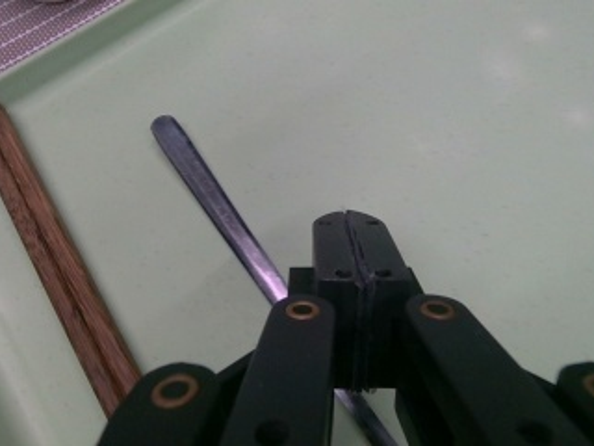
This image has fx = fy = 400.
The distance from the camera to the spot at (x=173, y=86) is 16cm.
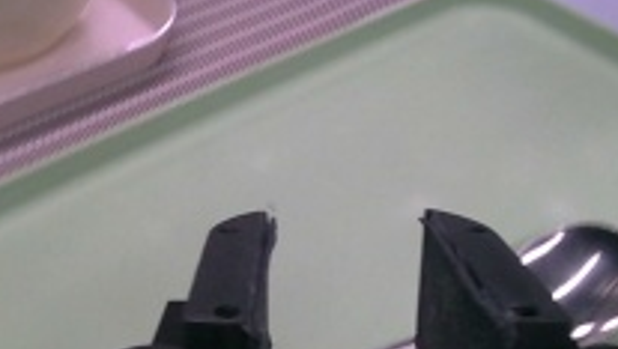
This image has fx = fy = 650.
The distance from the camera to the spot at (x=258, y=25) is 32cm.
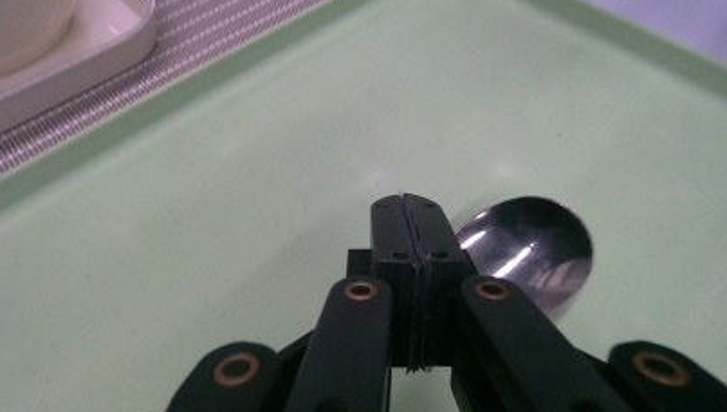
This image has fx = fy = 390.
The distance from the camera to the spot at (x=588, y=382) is 5cm.
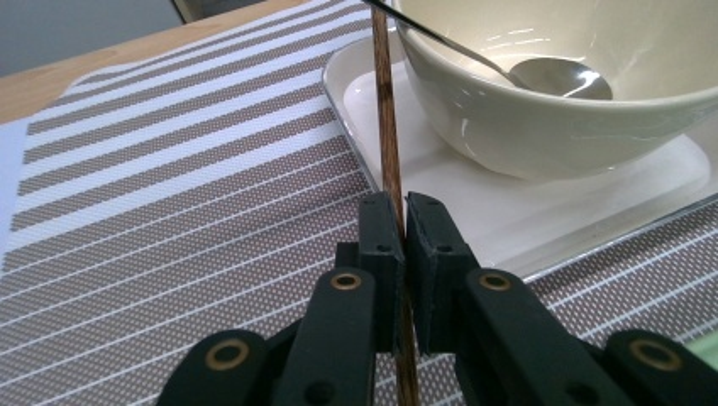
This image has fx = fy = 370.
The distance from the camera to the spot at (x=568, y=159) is 12cm.
